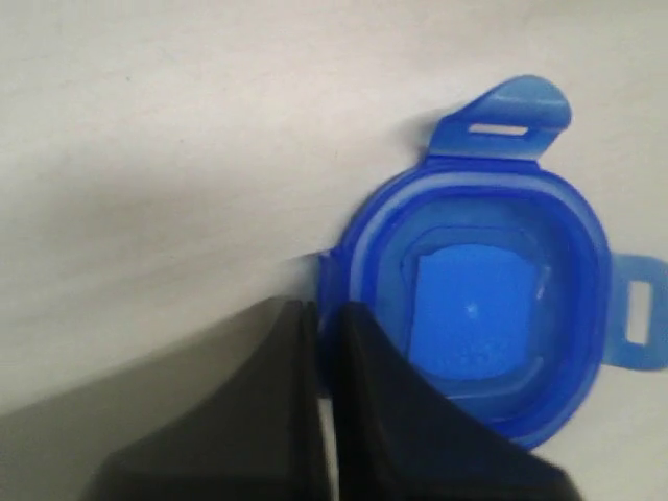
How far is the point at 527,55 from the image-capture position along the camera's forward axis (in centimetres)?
14.6

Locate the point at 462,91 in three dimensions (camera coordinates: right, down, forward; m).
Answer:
(0.036, -0.037, 0.140)

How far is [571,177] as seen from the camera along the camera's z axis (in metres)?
0.15

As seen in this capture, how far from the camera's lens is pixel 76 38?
4.42 inches

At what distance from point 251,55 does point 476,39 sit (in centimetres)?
6.2

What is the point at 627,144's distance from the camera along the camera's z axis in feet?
0.52

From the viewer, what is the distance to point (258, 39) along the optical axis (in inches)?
4.87

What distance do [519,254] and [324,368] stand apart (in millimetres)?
70

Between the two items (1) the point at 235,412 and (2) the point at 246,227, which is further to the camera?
(2) the point at 246,227

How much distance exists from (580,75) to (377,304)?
3.55 inches

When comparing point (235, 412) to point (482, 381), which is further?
point (482, 381)

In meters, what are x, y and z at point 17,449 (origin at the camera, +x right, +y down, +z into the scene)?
(-0.068, 0.048, 0.112)

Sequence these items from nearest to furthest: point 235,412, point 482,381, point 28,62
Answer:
1. point 235,412
2. point 28,62
3. point 482,381

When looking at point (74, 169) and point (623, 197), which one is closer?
point (74, 169)

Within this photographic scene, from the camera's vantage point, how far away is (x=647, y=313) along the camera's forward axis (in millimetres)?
163

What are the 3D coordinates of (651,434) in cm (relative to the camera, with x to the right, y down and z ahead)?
(10.3, 6.7, 16.7)

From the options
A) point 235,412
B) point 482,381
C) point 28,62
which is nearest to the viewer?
point 235,412

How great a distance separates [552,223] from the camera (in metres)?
0.14

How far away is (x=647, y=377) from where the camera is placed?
0.541 ft

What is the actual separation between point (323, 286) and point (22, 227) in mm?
68

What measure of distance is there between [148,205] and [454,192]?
75 millimetres

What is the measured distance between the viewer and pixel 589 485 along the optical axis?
0.16 m

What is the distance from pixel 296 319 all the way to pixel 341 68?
6.5 centimetres
